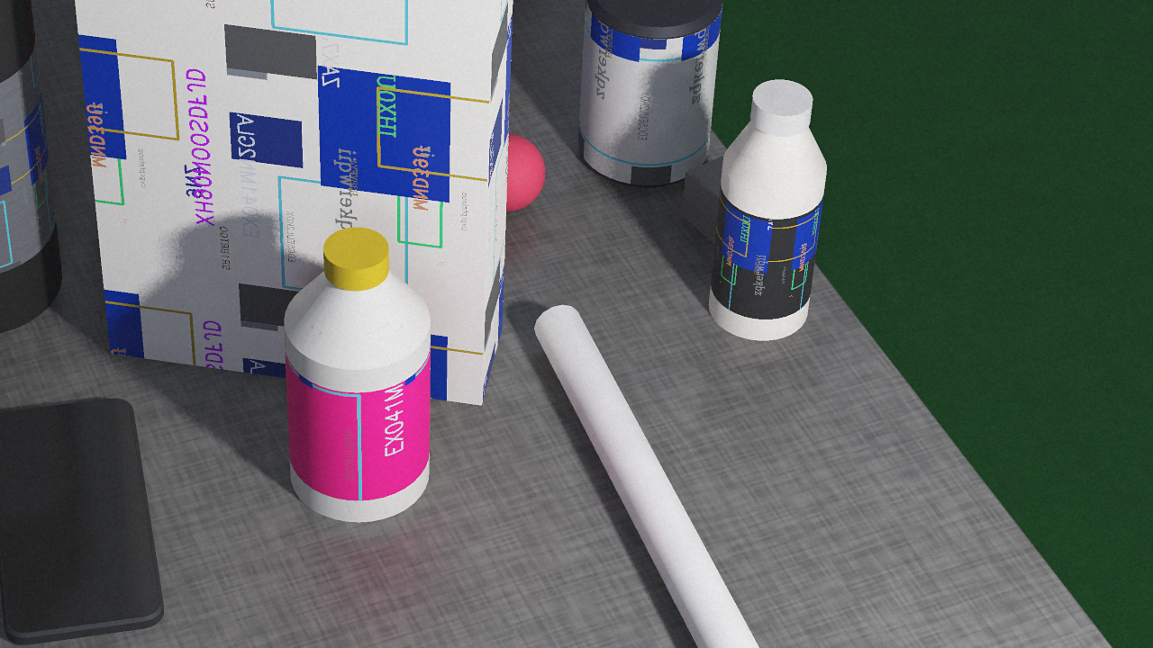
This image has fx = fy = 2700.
The depth of the can at (648,87) is 1.5 m.
Relative to the camera, point (1025,625) sits at a depth of 1.3 m.
distance from the can at (648,87) to point (735,15) is roughly 1.8 m
